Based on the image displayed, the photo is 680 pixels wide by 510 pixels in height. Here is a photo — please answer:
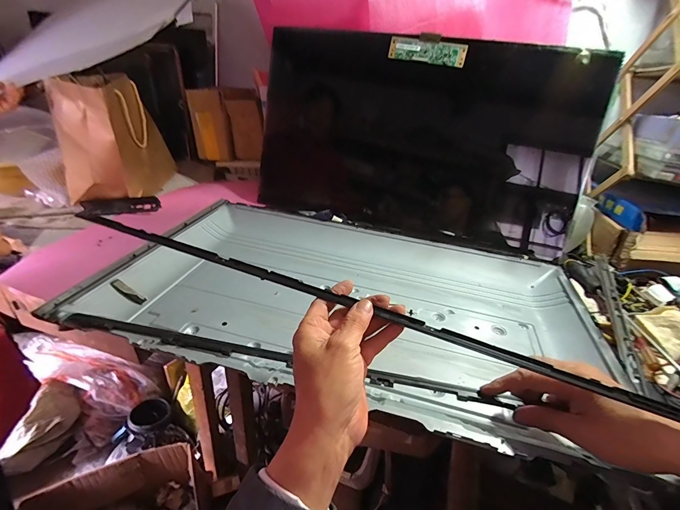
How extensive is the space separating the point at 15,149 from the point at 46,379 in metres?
0.651

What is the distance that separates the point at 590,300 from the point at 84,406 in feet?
4.490

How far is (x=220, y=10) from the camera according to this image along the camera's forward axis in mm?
950

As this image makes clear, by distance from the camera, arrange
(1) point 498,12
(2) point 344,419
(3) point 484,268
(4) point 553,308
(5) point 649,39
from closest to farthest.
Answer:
(2) point 344,419, (4) point 553,308, (3) point 484,268, (1) point 498,12, (5) point 649,39

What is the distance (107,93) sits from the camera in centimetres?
64.7

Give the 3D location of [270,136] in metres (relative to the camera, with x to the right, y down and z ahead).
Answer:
(-0.282, -0.486, 1.350)

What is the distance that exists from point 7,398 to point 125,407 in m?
0.704

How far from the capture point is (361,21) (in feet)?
2.244

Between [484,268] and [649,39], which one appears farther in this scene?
[649,39]

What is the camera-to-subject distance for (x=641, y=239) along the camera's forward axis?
636 mm

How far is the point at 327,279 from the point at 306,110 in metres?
0.976

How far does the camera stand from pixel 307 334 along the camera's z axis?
29.2cm

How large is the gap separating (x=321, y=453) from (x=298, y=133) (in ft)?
4.329

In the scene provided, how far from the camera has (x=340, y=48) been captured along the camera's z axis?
1486mm

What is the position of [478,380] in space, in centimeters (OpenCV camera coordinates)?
(17.4, 15.7, 41.3)

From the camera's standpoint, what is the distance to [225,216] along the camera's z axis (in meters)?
0.728

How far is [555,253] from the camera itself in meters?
2.199

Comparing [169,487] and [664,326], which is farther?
[169,487]

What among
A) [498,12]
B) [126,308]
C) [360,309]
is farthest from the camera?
[498,12]

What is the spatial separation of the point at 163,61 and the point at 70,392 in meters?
1.016

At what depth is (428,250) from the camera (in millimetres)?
662

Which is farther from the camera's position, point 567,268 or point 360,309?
point 567,268

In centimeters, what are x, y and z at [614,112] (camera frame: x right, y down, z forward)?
(63.1, -32.7, 75.8)
